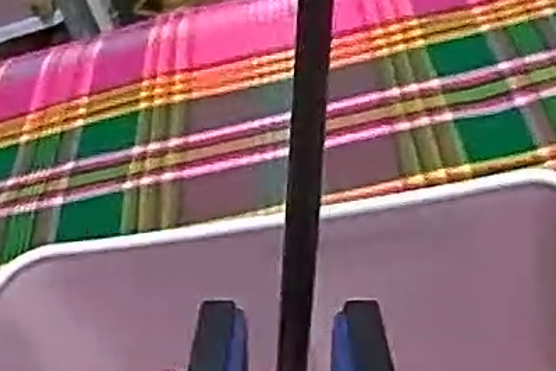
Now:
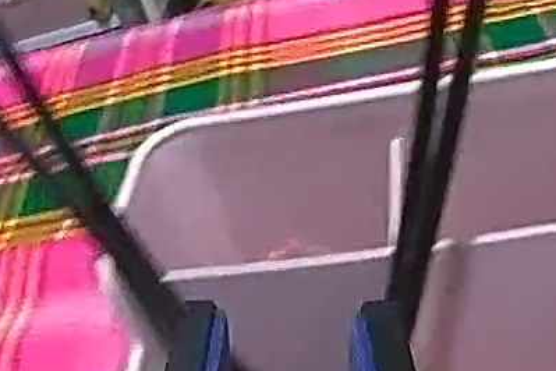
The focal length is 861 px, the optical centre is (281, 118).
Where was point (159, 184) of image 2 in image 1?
[16, 326]
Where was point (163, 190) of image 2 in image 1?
[21, 331]
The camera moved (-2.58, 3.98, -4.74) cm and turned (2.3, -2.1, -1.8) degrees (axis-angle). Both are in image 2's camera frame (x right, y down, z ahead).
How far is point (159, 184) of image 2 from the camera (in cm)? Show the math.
Match in image 1: (16, 326)
Lens distortion: too large to triangulate
Depth by eye ~ 25.8 cm
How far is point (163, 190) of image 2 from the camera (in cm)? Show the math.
Match in image 1: (21, 331)
Lens distortion: too large to triangulate
Depth by eye ~ 25.9 cm
